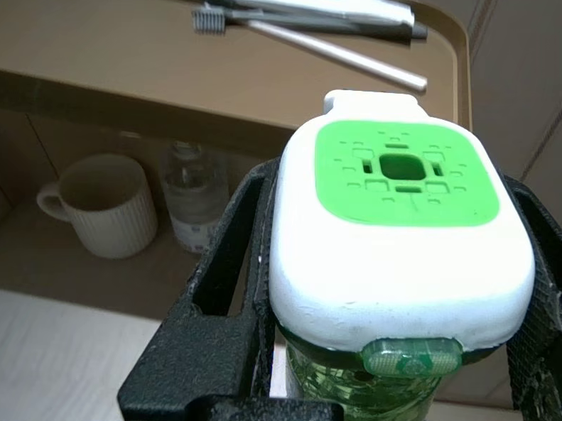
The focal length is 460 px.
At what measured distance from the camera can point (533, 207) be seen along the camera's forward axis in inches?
3.57

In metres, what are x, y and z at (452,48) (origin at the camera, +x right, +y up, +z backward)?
(0.126, 0.120, -0.321)

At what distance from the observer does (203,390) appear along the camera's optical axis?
0.07 m

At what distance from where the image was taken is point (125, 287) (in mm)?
579

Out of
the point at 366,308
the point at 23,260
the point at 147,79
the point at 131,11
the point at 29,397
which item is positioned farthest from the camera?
the point at 23,260

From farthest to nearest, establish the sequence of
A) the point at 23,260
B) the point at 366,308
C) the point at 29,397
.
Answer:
the point at 23,260
the point at 29,397
the point at 366,308

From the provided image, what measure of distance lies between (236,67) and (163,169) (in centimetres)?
23.4

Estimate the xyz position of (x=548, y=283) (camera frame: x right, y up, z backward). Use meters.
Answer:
(0.047, -0.013, -0.075)

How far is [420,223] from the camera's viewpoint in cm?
7.5

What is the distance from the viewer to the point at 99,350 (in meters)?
0.53

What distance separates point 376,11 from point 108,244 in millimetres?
412

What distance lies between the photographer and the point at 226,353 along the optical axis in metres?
0.07

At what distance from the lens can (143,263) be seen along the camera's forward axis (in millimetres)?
600

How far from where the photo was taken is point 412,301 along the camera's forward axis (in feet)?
0.23

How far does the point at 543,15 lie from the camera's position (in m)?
0.37

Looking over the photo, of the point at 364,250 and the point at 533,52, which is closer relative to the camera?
the point at 364,250

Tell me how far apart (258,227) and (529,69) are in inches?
16.73

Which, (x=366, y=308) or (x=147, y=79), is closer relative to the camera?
(x=366, y=308)

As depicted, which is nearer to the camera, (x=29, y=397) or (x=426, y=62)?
(x=426, y=62)

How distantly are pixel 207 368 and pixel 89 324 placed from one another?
530mm

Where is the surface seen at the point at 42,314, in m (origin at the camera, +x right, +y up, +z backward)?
(-0.262, -0.116, -0.558)

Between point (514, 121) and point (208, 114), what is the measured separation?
1.194 feet
